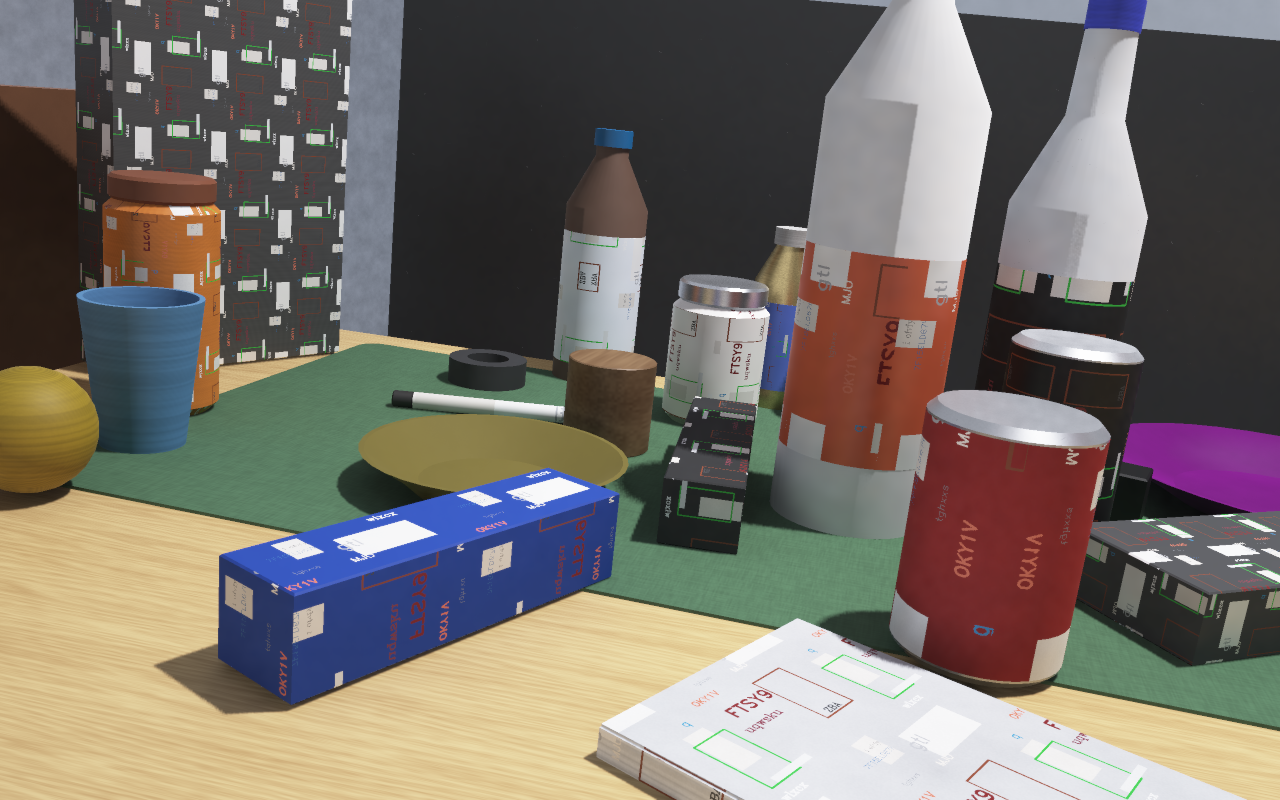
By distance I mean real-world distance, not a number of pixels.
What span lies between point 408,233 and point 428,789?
105.4 cm

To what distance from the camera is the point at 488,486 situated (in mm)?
512

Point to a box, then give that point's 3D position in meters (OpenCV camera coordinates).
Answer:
(708, 477), at (0.035, 0.040, 0.579)

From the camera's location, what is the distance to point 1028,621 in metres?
0.454

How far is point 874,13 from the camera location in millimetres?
1181

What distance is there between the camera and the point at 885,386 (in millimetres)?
600

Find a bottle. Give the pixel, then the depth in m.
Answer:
[601,255], 0.875 m

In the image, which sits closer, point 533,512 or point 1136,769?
point 1136,769

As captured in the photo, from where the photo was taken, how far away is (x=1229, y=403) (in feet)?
3.917

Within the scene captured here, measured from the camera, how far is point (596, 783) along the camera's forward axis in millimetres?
372

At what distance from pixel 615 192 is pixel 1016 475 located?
500 mm

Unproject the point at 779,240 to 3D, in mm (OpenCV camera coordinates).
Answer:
(108, -123, 870)

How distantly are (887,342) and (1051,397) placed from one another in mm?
86

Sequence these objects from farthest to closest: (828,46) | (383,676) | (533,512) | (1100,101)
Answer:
(828,46)
(1100,101)
(533,512)
(383,676)

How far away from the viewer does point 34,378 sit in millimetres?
542

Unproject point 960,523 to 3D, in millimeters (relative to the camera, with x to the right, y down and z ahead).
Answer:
(129, 50, 453)

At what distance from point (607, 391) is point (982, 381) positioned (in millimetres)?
227

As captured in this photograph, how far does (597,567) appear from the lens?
0.522 m

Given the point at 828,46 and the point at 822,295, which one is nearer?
the point at 822,295
